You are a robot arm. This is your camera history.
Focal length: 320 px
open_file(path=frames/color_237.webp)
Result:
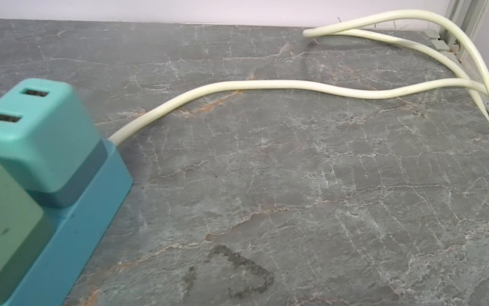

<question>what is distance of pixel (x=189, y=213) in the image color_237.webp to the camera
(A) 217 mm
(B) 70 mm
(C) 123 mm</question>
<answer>A</answer>
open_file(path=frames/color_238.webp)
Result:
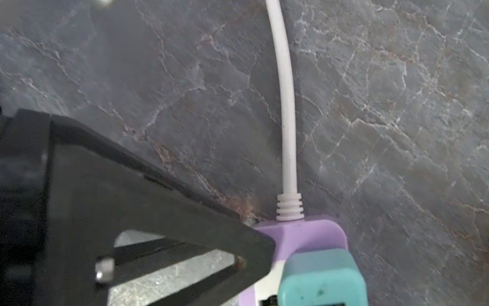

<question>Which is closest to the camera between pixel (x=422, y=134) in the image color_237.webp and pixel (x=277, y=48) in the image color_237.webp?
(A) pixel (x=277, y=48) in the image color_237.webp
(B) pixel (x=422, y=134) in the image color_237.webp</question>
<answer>B</answer>
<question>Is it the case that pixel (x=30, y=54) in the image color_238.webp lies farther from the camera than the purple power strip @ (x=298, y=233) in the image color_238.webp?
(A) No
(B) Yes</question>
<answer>B</answer>
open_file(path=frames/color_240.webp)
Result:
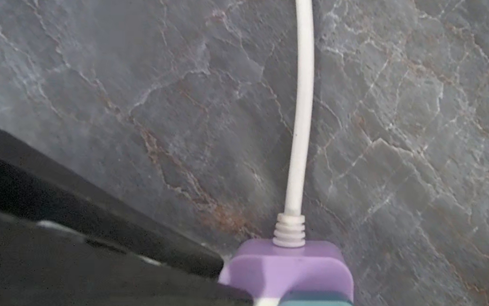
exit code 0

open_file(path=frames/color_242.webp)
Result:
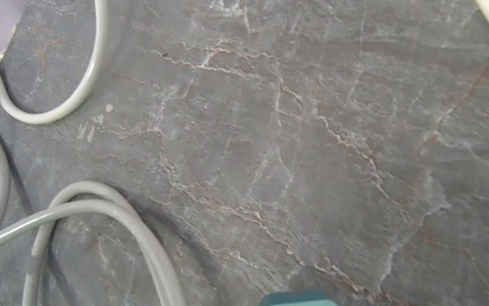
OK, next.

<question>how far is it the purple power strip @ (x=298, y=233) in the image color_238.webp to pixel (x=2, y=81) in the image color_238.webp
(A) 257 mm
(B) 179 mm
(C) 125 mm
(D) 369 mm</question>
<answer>B</answer>
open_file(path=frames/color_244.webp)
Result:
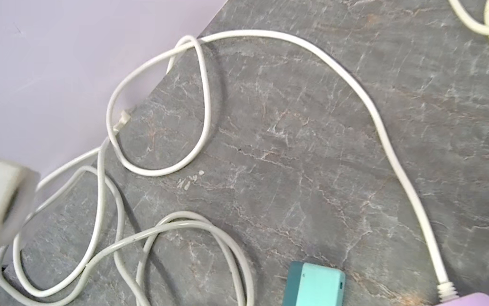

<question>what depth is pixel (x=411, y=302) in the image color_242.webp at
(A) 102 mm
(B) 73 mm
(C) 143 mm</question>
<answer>A</answer>
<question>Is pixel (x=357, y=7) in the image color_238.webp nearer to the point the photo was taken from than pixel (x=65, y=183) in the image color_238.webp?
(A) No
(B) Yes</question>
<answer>A</answer>
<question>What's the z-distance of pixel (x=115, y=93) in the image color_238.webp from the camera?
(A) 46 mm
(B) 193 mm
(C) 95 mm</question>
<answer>B</answer>
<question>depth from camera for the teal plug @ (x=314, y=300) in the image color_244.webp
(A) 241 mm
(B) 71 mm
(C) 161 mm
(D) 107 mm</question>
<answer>A</answer>
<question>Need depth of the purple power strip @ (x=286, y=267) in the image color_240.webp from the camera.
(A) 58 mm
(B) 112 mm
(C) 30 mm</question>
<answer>B</answer>
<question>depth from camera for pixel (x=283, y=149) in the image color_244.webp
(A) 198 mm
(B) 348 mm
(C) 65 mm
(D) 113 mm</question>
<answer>B</answer>
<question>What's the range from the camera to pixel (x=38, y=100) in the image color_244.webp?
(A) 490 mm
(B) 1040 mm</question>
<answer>A</answer>
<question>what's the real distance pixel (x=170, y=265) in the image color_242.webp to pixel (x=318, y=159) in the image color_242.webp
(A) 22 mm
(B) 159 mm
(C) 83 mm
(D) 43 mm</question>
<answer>C</answer>
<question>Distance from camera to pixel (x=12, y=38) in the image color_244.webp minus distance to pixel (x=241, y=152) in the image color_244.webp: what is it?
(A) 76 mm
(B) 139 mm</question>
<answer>A</answer>
